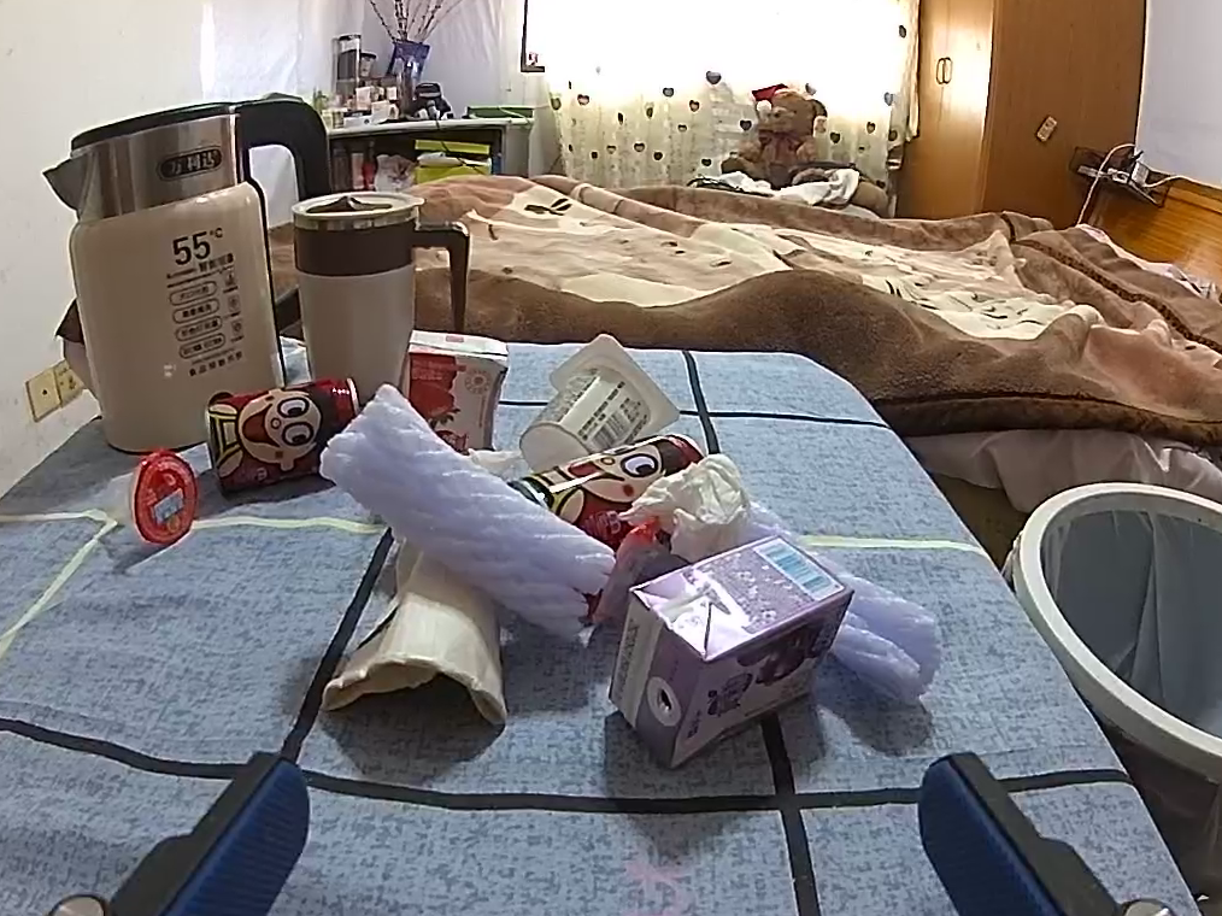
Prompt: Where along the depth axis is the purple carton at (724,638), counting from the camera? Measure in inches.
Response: 8.2 inches

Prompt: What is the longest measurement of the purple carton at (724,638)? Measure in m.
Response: 0.082 meters

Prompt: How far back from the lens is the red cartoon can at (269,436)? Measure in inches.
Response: 14.0 inches

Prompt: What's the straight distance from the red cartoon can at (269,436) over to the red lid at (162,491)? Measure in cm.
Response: 6.5 centimeters

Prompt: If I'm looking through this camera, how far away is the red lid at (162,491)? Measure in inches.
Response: 12.4 inches

